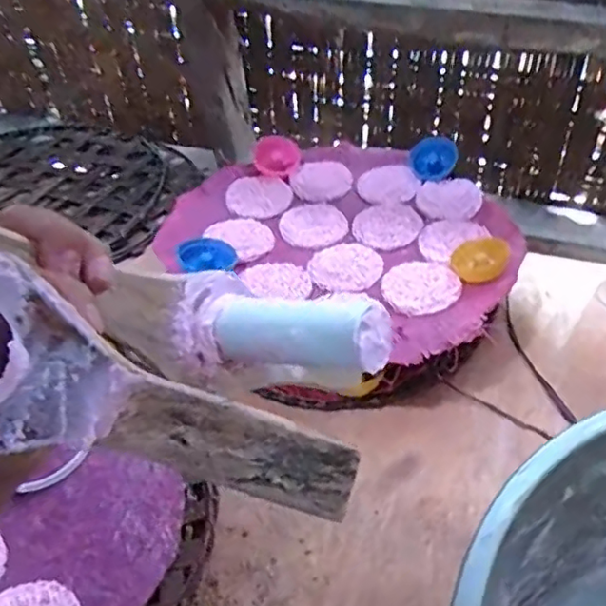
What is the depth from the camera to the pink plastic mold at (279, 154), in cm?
79.2
